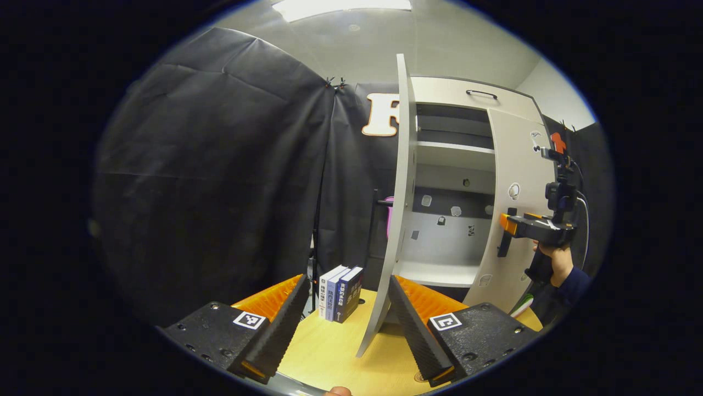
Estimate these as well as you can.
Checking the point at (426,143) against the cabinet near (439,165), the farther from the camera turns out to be the cabinet near (439,165).
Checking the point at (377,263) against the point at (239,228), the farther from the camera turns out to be the point at (377,263).
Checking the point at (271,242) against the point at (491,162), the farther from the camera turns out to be the point at (271,242).
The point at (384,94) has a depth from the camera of 29.7 inches.
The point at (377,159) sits 30.9 inches from the camera.
